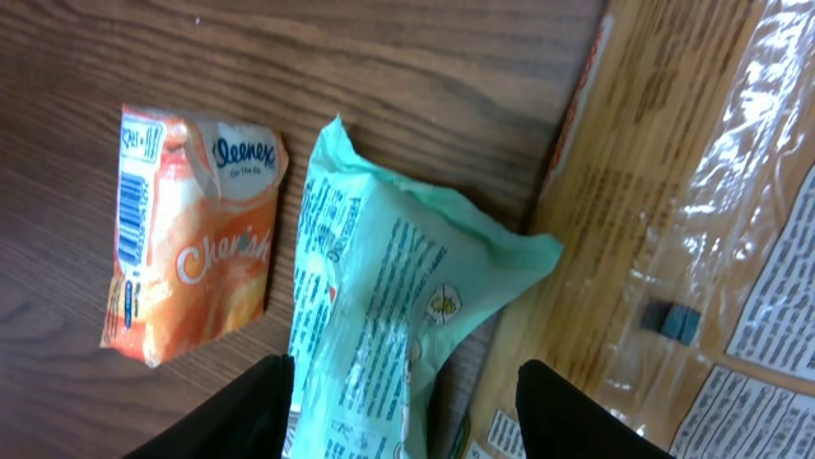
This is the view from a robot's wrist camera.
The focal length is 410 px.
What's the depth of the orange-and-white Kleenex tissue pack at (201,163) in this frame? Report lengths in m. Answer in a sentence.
From the viewpoint of this photo, the orange-and-white Kleenex tissue pack at (201,163) is 0.12 m away.

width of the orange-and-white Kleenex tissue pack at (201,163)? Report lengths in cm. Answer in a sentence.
Edge to edge, the orange-and-white Kleenex tissue pack at (201,163) spans 5 cm.

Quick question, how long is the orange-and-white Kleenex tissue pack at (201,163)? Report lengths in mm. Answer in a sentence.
The longest side of the orange-and-white Kleenex tissue pack at (201,163) is approximately 73 mm.

